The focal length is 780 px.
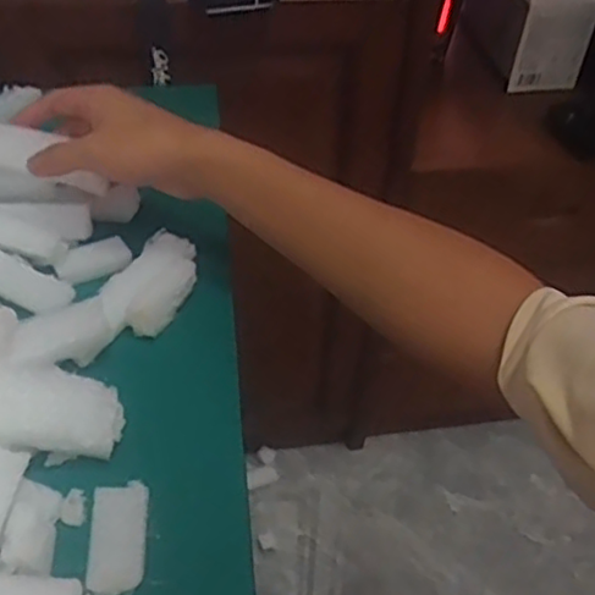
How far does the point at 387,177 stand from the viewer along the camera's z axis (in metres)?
0.984

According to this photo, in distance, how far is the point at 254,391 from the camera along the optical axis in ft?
4.239

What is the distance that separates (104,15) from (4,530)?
52.8 centimetres

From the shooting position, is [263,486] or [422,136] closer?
[422,136]

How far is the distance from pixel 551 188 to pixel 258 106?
1.326 ft

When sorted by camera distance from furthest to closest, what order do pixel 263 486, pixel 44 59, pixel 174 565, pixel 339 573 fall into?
pixel 263 486 > pixel 339 573 > pixel 44 59 > pixel 174 565

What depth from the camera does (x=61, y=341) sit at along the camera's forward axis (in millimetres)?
487

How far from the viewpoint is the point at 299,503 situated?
1.302 m

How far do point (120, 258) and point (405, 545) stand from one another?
2.795ft

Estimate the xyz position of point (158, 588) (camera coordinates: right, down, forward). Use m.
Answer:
(-0.076, 0.158, 0.413)

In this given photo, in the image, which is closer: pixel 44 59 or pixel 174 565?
pixel 174 565

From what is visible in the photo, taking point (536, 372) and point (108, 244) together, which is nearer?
point (536, 372)

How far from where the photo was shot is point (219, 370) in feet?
1.742

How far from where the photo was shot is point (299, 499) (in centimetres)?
131.1

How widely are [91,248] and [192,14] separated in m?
0.300

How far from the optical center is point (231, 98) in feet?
2.762

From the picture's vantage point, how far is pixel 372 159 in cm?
96.1

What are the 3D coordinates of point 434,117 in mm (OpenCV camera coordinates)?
(169, -219, 977)

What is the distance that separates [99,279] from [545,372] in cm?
33.8

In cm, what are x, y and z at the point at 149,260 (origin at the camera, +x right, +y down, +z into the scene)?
(-10.5, -2.5, 56.7)

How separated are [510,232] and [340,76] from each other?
35.3 cm

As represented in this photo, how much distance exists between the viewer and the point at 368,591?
1184 mm

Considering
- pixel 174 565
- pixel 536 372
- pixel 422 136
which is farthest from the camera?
pixel 422 136
